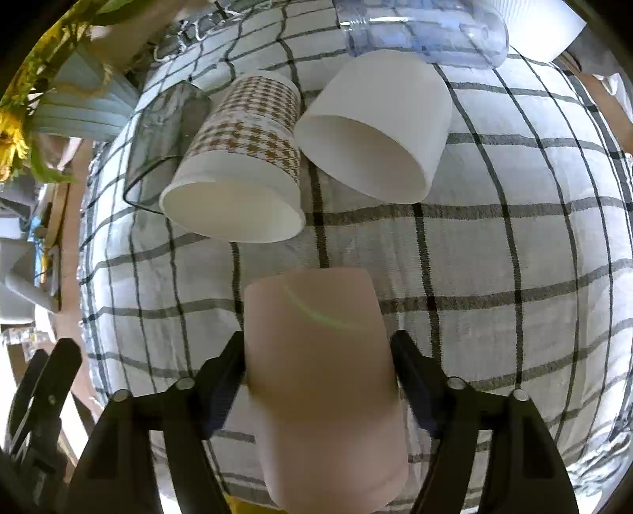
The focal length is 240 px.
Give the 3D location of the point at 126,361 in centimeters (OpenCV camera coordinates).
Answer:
(-20.3, 9.5, 18.2)

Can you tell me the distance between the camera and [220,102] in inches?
3.91

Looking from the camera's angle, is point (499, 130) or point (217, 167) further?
point (499, 130)

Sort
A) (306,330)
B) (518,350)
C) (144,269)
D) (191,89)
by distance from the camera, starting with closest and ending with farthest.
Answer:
(306,330)
(518,350)
(191,89)
(144,269)

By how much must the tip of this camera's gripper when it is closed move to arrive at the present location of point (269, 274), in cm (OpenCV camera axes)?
(-3.1, -3.4, 1.5)

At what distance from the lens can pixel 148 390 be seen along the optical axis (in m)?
0.173

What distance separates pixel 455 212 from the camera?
121 millimetres

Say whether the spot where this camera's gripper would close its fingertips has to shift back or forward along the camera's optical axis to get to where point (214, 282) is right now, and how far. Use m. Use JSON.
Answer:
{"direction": "forward", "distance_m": 0.025}

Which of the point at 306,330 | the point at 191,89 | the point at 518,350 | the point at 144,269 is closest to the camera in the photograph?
the point at 306,330

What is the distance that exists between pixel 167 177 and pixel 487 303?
25.4 centimetres

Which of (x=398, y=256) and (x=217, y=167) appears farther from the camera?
(x=398, y=256)

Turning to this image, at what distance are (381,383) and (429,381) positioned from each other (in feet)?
0.058

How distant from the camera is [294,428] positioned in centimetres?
7.1

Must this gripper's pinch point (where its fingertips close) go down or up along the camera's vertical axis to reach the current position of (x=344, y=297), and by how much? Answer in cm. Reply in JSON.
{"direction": "up", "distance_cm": 2.7}

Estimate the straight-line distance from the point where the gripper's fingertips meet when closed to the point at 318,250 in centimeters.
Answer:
4.9

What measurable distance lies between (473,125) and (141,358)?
0.333 metres

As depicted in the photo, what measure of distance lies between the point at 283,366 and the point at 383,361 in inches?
1.47

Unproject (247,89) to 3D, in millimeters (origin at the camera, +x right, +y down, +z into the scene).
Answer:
(-38, -95, 97)

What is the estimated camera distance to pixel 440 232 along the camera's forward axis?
0.402 feet

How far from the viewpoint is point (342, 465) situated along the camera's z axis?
0.063 m

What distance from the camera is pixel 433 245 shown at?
0.123 meters

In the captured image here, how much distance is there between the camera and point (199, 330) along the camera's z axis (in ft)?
0.514

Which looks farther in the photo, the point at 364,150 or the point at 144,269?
the point at 144,269

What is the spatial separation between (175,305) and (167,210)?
0.092m

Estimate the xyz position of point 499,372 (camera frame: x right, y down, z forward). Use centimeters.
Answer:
(10.8, 6.1, 10.8)

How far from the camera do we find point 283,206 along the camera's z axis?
0.100 metres

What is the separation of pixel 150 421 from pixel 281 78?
17.7 centimetres
